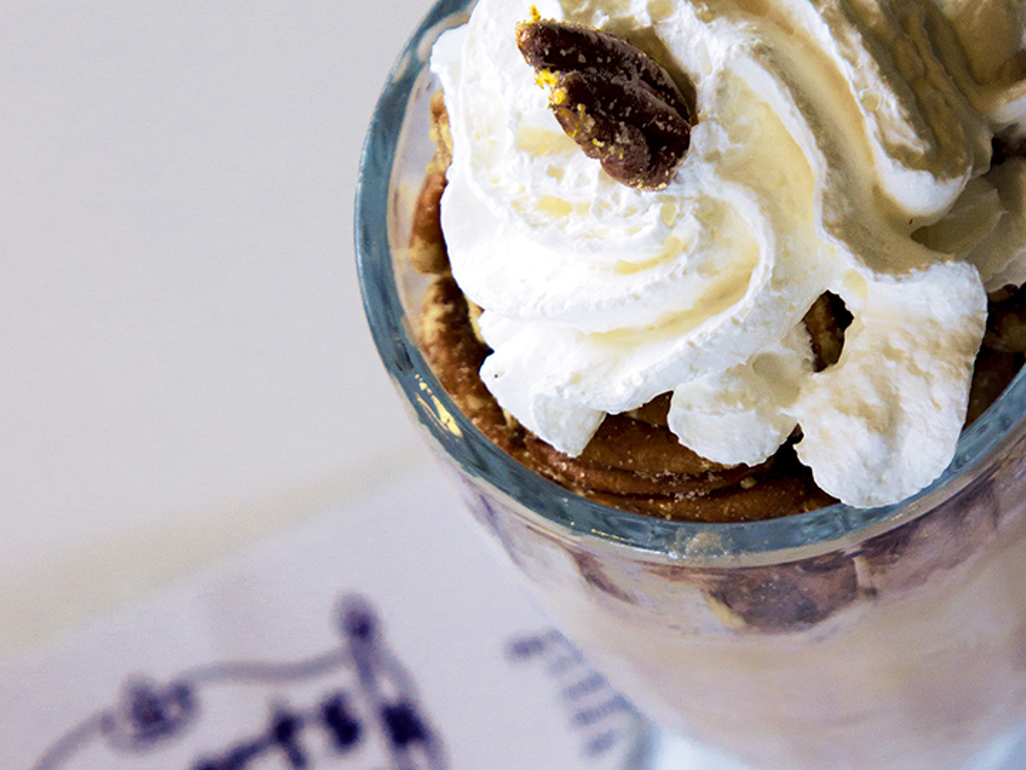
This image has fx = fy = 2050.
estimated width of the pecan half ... 1.3 centimeters
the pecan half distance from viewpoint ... 22.5 centimeters
